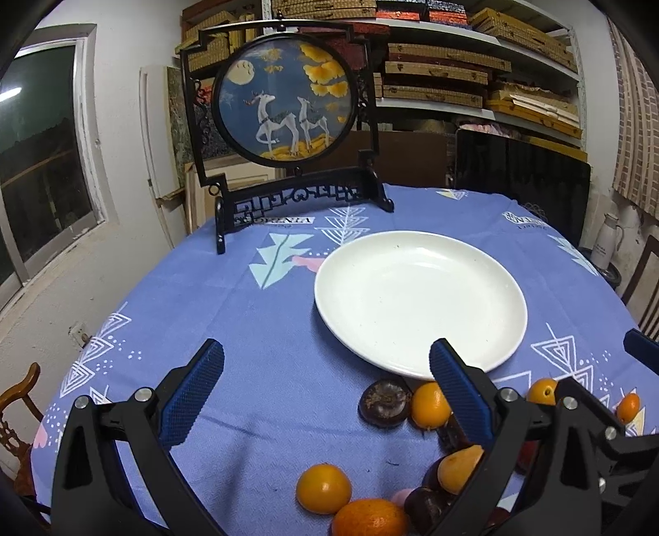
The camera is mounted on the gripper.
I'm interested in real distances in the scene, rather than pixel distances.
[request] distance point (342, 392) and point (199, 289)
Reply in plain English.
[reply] Best guess: 10.3 inches.
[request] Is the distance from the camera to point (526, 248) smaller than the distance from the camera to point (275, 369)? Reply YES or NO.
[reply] NO.
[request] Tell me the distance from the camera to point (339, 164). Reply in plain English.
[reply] Point (339, 164) sits about 47.0 inches away.
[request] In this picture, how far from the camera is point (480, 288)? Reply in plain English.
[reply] 11.5 inches, roughly.
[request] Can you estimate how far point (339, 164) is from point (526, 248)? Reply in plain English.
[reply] It comes to 39.8 inches.
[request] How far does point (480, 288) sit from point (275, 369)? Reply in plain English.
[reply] I'd say 10.7 inches.
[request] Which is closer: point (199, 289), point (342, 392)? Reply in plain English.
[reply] The nearer one is point (342, 392).
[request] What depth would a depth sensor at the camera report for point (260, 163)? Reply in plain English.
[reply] Roughly 18.0 inches from the viewpoint.
